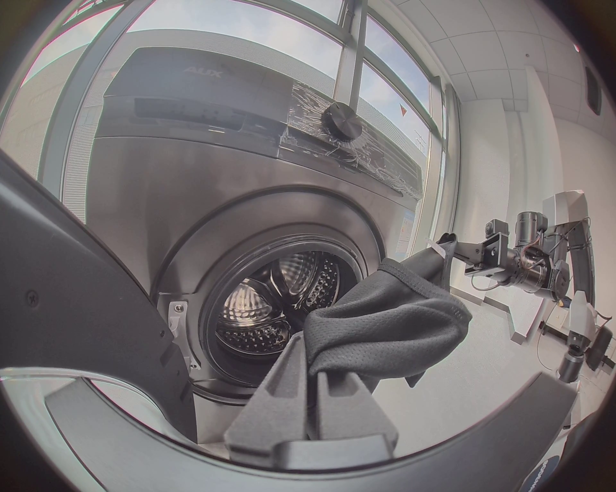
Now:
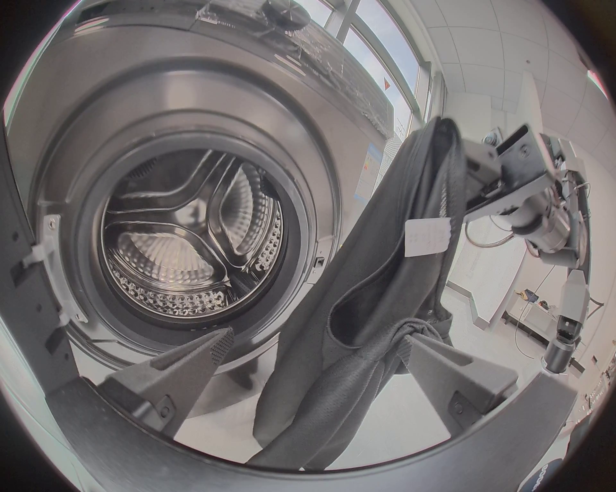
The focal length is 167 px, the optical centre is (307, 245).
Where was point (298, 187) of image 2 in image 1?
[357, 260]
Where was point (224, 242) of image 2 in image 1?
[281, 286]
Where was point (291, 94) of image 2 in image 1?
[353, 199]
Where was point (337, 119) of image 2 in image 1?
[382, 205]
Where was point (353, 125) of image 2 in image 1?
[393, 203]
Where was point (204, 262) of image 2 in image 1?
[264, 302]
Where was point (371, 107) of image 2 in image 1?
[406, 183]
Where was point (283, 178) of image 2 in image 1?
[349, 258]
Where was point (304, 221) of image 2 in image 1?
[360, 282]
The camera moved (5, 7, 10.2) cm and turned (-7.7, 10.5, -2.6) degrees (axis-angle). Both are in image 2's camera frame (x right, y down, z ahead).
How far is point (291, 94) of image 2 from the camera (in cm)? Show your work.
Same point in image 1: (353, 199)
Lens distortion: too large to triangulate
Depth ≈ 15.1 cm
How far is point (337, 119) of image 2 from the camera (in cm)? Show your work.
Same point in image 1: (382, 205)
Lens distortion: too large to triangulate
Depth ≈ 20.4 cm
